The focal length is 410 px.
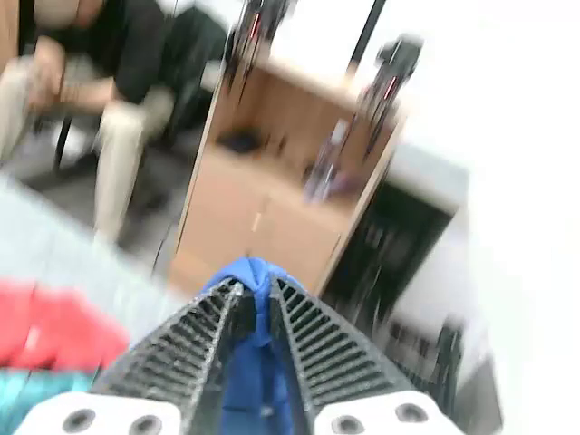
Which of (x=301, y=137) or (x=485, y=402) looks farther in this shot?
(x=301, y=137)

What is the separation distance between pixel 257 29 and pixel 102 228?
2.657 feet

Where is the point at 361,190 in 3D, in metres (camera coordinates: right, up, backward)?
(0.241, 0.066, -1.302)

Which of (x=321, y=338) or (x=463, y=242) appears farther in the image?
(x=463, y=242)

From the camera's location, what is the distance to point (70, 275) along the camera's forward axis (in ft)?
1.767

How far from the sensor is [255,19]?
1.050 meters

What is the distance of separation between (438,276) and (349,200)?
0.524 metres

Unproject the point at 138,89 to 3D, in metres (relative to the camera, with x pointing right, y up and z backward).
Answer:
(-0.459, 0.383, -1.294)

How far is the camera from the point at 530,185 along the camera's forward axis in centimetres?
131.0

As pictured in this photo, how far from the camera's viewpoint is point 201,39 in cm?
147.4

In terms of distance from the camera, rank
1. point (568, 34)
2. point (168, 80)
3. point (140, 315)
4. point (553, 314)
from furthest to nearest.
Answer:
point (168, 80), point (568, 34), point (553, 314), point (140, 315)

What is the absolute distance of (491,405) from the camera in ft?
3.211

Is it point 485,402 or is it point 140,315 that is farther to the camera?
point 485,402

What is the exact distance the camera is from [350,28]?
1487mm

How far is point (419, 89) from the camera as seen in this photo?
150.6cm

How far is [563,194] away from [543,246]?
0.627 ft

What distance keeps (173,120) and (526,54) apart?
1.247 meters

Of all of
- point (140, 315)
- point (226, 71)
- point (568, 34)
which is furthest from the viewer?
point (568, 34)

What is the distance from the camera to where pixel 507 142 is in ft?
4.704

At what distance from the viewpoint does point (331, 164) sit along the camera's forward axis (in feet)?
4.087

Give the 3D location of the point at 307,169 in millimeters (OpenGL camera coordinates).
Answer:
(76, 139, -1368)

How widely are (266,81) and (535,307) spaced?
3.233ft

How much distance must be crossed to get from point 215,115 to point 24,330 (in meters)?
0.859
